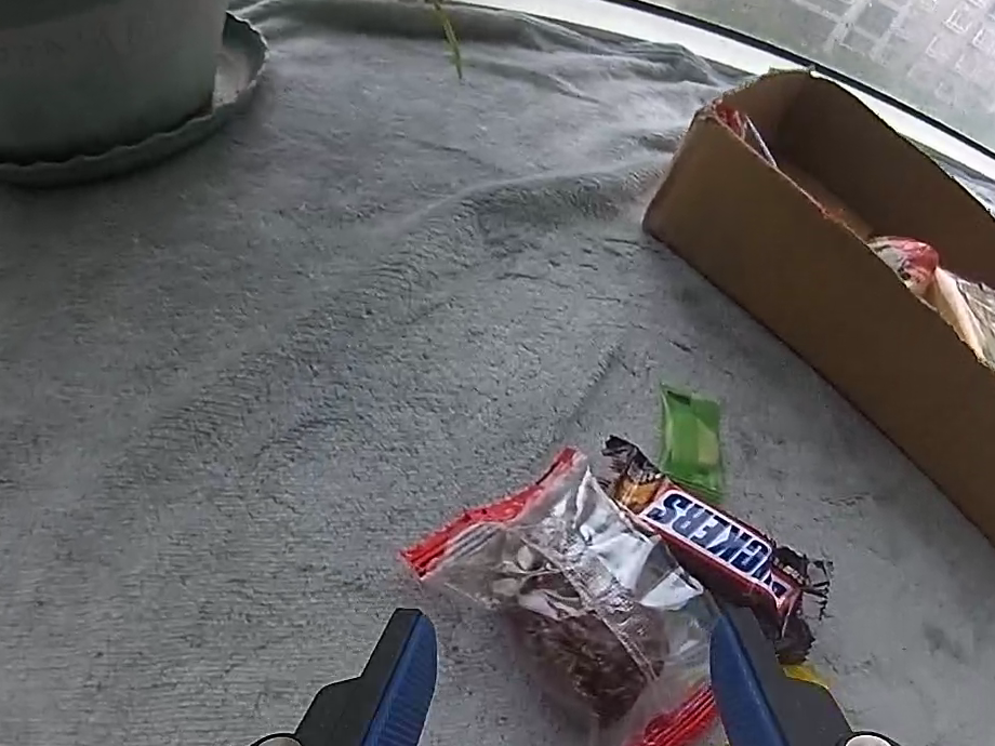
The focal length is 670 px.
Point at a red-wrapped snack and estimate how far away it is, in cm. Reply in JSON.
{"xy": [613, 624], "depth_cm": 14.7}
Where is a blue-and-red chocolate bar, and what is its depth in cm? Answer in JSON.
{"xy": [745, 565], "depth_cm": 17.9}
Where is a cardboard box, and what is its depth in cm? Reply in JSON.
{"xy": [745, 220], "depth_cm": 23.9}
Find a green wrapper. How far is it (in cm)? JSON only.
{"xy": [691, 420], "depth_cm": 22.1}
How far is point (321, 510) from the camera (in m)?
0.164
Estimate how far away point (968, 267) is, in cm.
33.3
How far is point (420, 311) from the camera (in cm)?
21.0
